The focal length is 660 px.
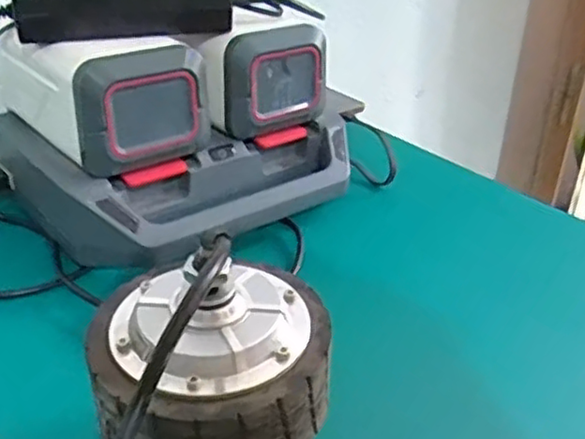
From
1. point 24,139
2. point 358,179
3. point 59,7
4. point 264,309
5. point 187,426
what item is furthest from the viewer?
point 358,179

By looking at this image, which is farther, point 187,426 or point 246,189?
point 246,189

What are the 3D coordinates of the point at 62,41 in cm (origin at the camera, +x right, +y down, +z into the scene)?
(-18.2, -14.0, 53.2)

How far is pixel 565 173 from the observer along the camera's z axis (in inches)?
46.86

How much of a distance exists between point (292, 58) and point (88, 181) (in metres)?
0.211

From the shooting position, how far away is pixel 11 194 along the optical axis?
626mm

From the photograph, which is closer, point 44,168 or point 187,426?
point 187,426

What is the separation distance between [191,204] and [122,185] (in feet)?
0.205

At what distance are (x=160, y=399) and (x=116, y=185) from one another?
0.922 feet

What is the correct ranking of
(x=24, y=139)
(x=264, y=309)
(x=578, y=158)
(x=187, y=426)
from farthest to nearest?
1. (x=578, y=158)
2. (x=24, y=139)
3. (x=264, y=309)
4. (x=187, y=426)

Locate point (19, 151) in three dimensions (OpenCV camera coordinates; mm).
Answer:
(-231, -57, 569)

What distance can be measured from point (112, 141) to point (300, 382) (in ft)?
0.911

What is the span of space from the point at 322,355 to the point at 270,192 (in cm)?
27.9

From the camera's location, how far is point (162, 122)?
21.21 inches

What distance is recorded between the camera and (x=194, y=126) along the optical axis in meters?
0.558

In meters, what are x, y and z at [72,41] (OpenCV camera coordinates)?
(-0.175, -0.141, 0.534)

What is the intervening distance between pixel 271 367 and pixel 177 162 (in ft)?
0.941

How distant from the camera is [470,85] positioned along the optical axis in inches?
45.80

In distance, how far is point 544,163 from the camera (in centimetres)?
156.4

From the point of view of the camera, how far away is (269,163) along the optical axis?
0.628 meters

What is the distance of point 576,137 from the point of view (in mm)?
1140

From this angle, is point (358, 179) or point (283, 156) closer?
point (283, 156)

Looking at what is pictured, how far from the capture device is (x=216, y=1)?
56.1cm
